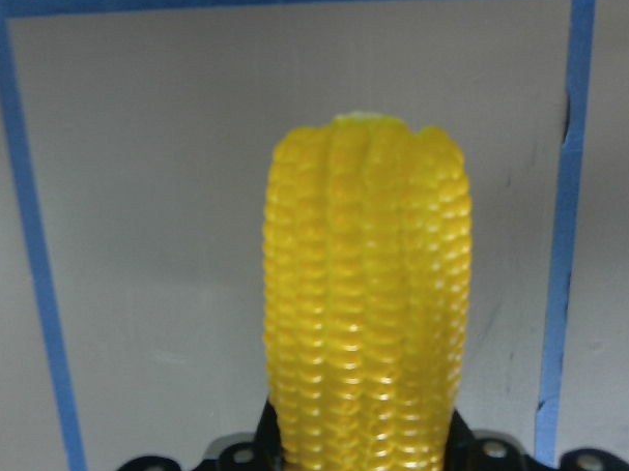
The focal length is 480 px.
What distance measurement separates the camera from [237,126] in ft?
0.668

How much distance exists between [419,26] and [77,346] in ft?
0.691

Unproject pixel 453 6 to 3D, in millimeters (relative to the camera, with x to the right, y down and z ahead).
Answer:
(56, -92, 191)

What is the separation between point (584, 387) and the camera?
0.230 metres

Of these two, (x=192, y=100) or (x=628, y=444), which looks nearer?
(x=192, y=100)

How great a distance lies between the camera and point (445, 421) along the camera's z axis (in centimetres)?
11.8

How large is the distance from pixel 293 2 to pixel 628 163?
157mm

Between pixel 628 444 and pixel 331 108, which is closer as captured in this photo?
pixel 331 108

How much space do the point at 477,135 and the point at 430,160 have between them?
10.7 cm

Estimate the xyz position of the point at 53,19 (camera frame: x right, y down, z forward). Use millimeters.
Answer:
(-106, -88, 195)

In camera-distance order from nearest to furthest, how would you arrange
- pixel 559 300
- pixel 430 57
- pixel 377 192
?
pixel 377 192 < pixel 430 57 < pixel 559 300

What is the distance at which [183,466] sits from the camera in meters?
0.103

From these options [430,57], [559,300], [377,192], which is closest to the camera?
[377,192]

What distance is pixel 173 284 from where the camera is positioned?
0.221 m

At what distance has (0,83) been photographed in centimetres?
20.1

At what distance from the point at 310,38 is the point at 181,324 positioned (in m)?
0.140

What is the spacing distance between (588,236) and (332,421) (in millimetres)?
161

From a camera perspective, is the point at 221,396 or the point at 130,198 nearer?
the point at 130,198

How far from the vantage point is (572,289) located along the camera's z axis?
8.59 inches

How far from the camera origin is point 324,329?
109mm

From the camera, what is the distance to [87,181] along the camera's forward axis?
0.210 m

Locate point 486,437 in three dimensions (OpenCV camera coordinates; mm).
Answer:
(41, 49, 115)

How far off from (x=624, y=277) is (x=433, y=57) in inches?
5.20
